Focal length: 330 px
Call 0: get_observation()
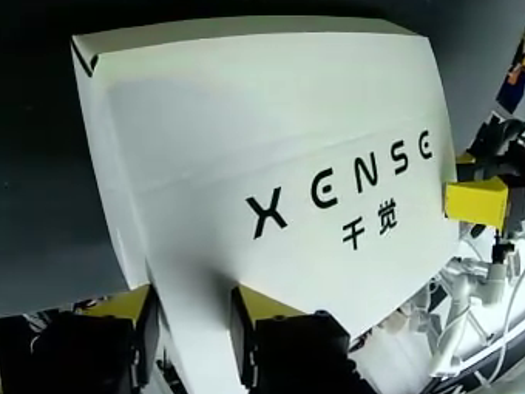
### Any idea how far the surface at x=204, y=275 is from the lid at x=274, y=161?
4.8 cm

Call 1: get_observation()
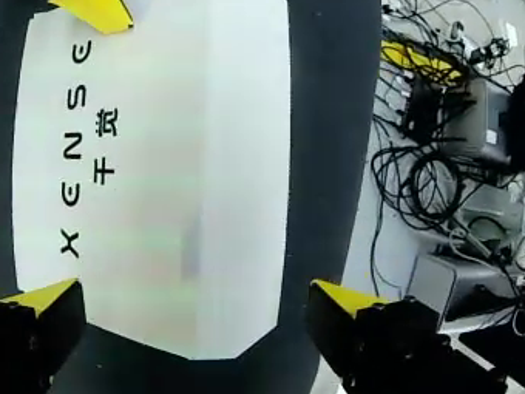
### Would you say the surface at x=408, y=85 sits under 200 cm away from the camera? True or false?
True

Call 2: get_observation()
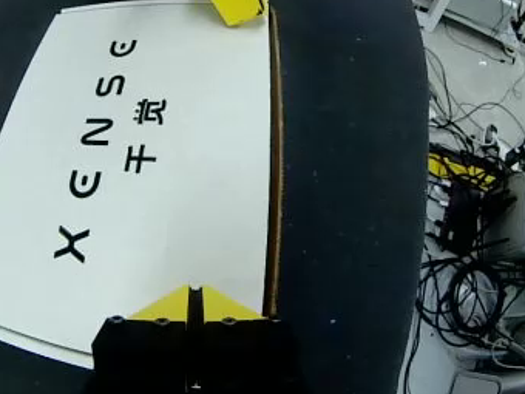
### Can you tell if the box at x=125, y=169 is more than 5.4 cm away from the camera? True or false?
True

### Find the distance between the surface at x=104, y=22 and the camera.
15.2 cm

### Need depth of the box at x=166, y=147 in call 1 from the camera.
13.9 cm

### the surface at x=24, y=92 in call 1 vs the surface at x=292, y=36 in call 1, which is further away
The surface at x=292, y=36 in call 1

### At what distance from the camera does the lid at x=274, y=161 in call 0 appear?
11.7 cm

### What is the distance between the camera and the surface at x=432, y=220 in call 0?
19.3 cm

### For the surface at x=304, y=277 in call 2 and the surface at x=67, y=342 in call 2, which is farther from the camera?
The surface at x=304, y=277 in call 2

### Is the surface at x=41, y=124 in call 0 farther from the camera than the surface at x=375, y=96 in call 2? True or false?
False

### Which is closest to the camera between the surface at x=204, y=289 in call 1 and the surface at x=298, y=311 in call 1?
The surface at x=204, y=289 in call 1

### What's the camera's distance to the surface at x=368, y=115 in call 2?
19.4 cm

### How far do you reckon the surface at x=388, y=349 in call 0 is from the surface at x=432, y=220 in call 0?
576.9 cm

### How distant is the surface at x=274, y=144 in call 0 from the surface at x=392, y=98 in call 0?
7.8 cm

